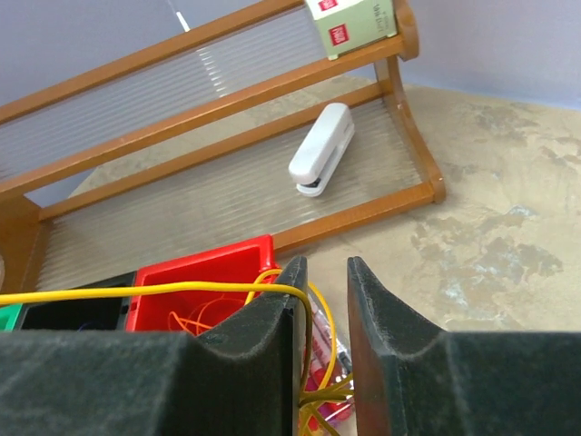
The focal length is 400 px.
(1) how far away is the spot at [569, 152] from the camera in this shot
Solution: About 35.5 centimeters
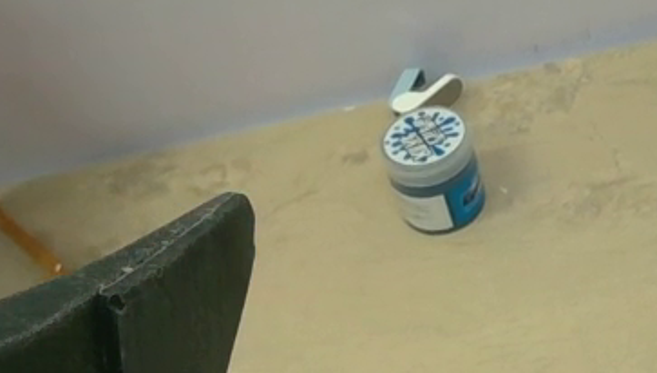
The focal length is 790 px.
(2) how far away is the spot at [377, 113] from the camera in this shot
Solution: About 69.6 centimeters
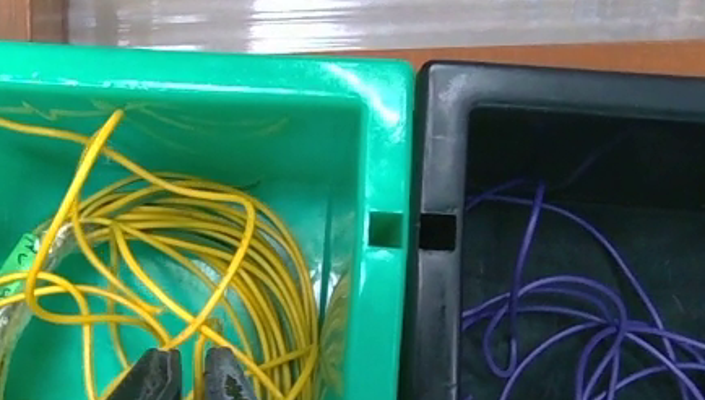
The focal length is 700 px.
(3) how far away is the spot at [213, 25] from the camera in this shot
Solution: About 22.6 centimeters
